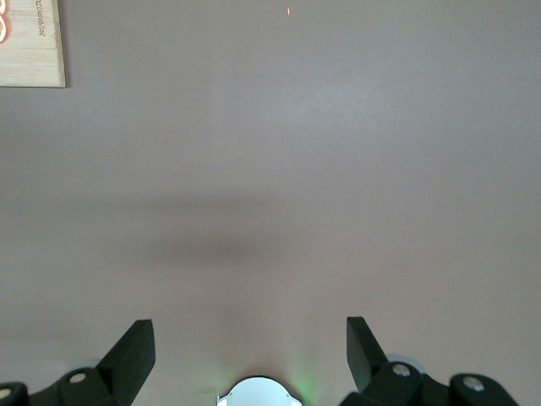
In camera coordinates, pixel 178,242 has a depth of 67cm.
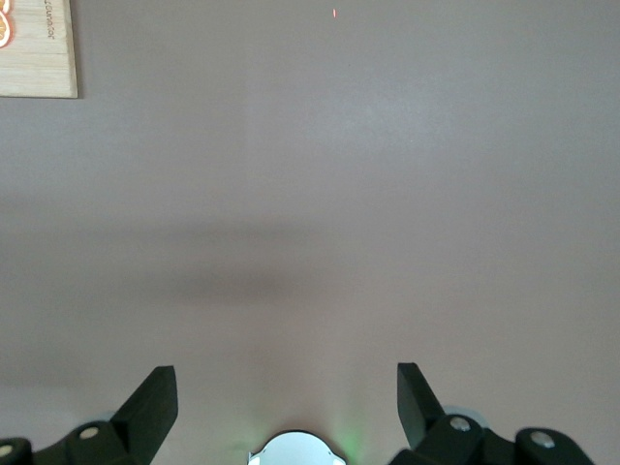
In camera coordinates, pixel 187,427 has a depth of 73cm.
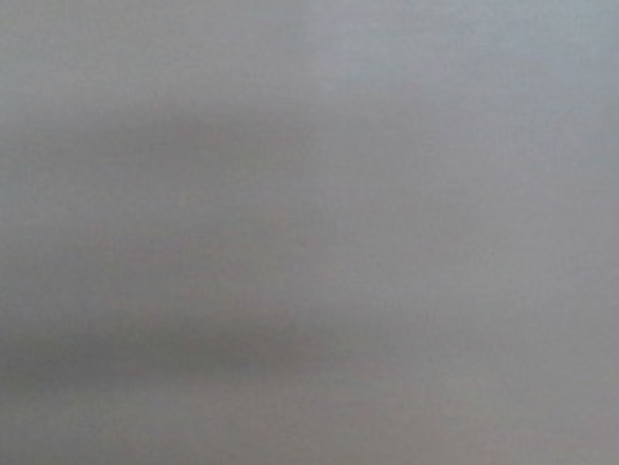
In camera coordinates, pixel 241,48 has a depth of 46cm.
